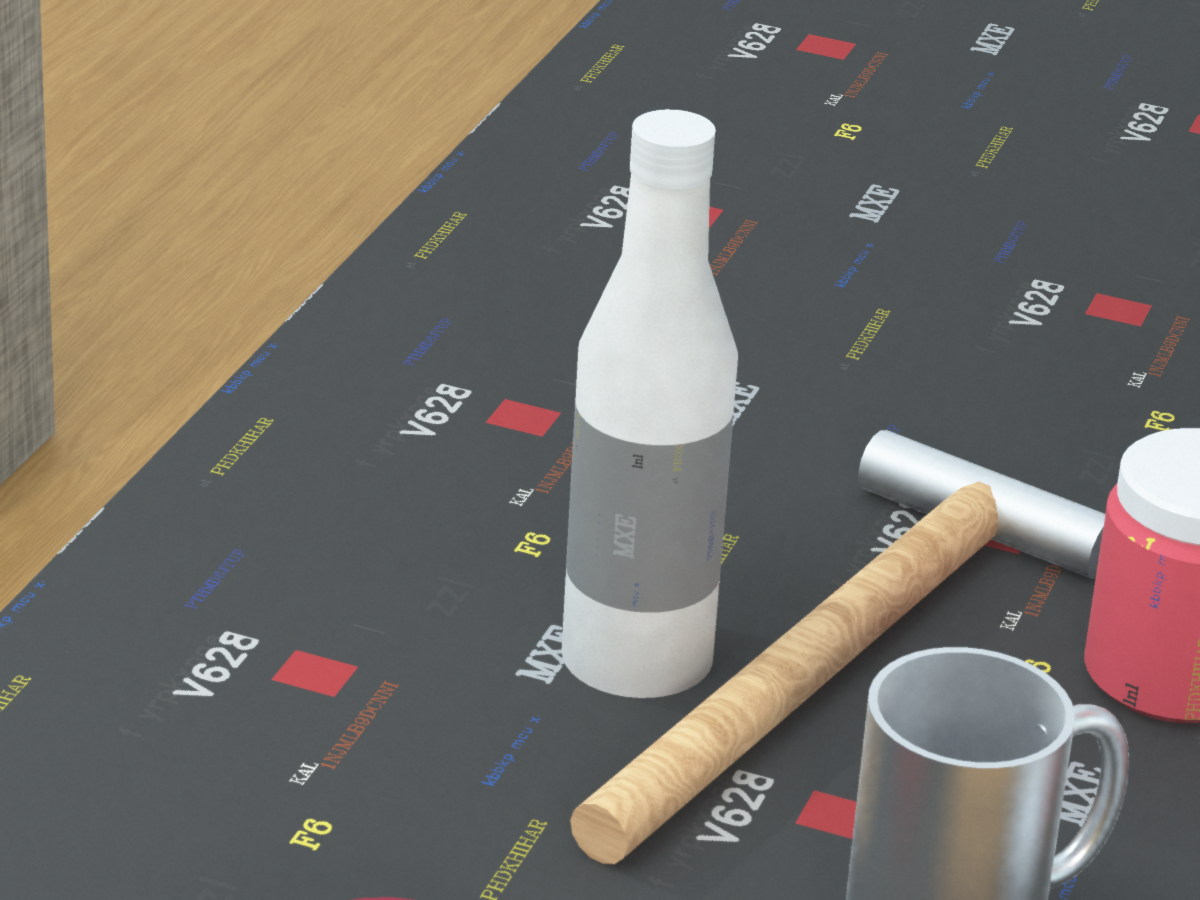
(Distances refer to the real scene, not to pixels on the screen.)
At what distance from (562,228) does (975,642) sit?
378mm

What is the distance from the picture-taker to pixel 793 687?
134.5 cm

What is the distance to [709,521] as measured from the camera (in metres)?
1.337

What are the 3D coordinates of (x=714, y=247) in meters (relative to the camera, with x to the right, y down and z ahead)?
(0.055, -0.097, 1.687)

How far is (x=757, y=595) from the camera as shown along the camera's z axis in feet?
4.700

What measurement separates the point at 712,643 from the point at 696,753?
8.9cm

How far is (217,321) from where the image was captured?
2.867m

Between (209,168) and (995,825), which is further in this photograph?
(209,168)

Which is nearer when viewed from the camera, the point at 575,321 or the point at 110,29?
the point at 575,321

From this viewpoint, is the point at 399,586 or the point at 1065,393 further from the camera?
the point at 1065,393

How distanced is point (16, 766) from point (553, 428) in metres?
0.326

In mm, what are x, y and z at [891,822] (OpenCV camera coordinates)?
(97, 124, 1176)

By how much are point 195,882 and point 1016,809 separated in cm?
29.9

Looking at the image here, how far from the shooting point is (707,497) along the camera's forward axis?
133.0 centimetres

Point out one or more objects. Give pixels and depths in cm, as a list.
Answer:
- hammer (841, 626): 137.5 cm

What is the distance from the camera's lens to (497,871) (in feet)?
4.169

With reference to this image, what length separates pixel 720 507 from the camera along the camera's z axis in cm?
134.2

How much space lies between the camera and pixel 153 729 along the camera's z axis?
1.333 metres
